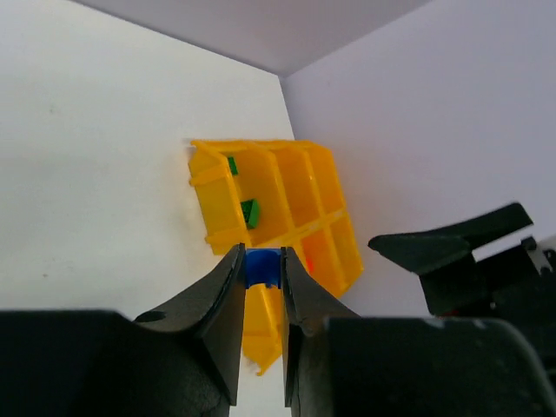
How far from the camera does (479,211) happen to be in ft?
2.143

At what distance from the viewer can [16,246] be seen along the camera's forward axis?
31.4 centimetres

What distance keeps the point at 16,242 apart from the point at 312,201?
465 millimetres

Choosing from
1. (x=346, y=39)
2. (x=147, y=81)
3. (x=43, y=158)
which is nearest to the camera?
(x=43, y=158)

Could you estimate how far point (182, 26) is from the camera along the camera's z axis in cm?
52.1

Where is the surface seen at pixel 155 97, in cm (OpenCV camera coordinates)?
(-17.4, -16.2, 48.6)

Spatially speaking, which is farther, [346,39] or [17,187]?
[346,39]

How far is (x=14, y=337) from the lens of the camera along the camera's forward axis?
0.107 ft

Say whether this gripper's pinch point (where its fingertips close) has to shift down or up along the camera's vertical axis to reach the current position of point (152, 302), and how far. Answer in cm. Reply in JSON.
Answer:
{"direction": "down", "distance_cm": 9.5}

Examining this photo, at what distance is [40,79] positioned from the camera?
1.188 feet

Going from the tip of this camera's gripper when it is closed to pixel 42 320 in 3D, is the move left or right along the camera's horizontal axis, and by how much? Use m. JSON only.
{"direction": "left", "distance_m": 0.018}

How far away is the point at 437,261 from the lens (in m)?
0.279

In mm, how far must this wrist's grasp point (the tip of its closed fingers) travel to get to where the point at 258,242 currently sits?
426

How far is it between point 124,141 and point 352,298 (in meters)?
0.621

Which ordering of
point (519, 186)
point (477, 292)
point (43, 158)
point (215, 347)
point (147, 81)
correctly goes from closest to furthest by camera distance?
point (215, 347), point (477, 292), point (43, 158), point (147, 81), point (519, 186)

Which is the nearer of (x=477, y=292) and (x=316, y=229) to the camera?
(x=477, y=292)

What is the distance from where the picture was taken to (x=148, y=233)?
430mm

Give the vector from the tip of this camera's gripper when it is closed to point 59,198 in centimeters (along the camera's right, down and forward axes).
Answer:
(-22.2, -3.0, 20.4)

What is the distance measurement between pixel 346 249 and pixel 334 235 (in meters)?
0.045

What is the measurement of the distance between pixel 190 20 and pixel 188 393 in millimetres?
566

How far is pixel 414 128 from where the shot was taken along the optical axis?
69.3cm

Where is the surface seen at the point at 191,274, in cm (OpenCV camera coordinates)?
(-11.8, 8.8, 47.2)

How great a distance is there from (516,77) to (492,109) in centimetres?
6.0

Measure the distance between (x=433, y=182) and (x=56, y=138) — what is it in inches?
25.45

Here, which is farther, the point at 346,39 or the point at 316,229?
the point at 346,39

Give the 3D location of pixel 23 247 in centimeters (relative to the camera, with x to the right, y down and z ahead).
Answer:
(-23.9, 3.5, 31.8)

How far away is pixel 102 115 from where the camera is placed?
1.356ft
